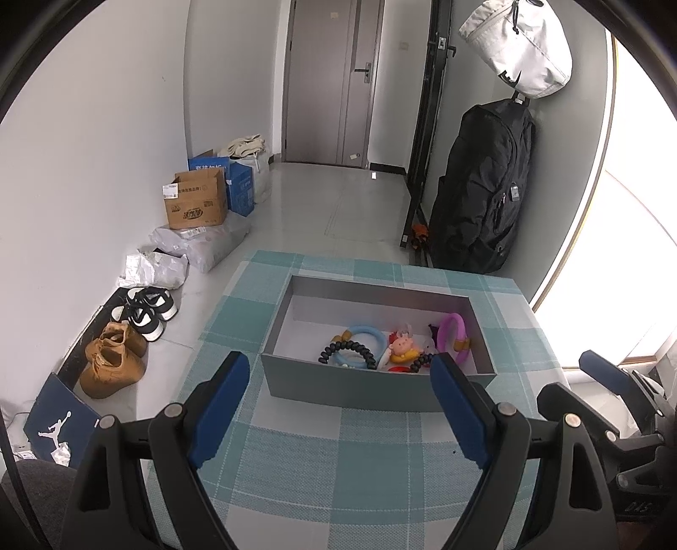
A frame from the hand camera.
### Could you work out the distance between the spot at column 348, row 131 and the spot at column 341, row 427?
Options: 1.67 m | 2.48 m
2.48 m

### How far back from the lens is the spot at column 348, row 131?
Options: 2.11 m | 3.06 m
2.11 m

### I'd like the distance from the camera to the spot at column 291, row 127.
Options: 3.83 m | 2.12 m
2.12 m

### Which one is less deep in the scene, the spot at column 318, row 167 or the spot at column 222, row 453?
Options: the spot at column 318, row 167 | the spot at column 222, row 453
the spot at column 222, row 453

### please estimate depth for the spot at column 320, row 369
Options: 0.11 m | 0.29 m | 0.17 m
0.17 m

